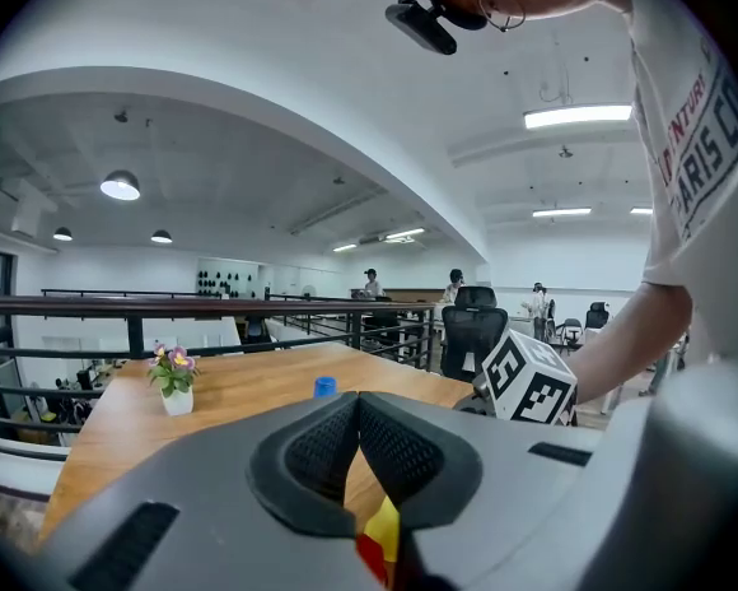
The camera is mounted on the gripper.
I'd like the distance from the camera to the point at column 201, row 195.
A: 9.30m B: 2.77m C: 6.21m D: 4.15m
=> B
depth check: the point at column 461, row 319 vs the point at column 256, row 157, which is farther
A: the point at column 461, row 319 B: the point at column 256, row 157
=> B
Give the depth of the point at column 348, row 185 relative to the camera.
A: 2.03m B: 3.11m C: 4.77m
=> B
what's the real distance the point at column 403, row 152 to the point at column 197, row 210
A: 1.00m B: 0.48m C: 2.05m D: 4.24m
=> D
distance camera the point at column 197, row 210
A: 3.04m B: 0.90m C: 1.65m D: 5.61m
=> A
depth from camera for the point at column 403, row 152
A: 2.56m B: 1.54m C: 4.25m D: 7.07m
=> B
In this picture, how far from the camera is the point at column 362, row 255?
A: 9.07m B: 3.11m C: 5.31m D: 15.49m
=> C
